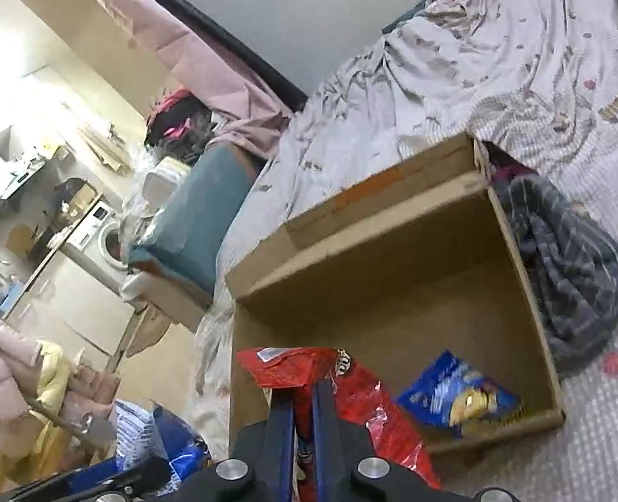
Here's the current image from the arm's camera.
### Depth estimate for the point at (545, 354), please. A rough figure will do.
21 cm

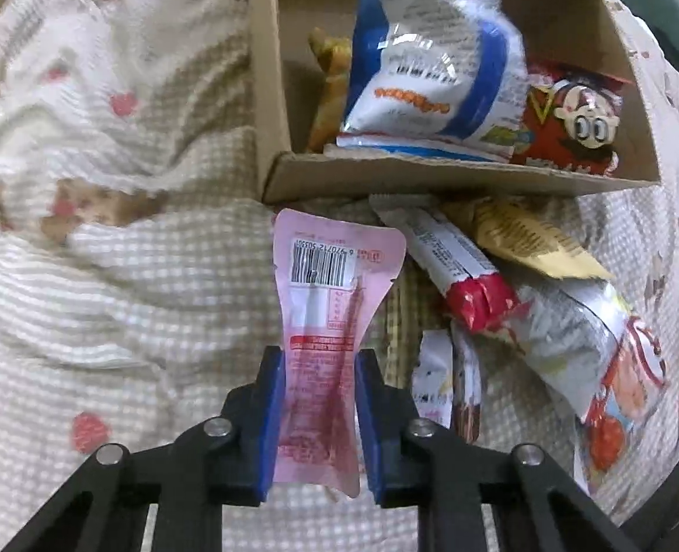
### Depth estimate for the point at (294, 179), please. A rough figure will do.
14 cm

